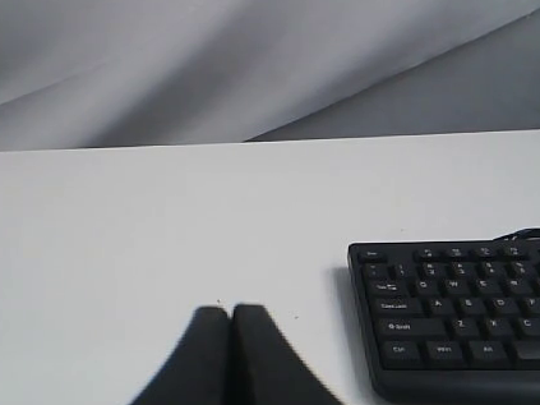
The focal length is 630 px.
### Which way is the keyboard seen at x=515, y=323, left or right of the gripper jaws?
Right.

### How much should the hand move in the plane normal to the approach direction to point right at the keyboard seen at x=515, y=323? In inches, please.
Right: 6.7 inches / down: 4.9 inches.

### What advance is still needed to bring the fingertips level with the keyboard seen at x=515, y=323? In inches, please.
8.9 inches.

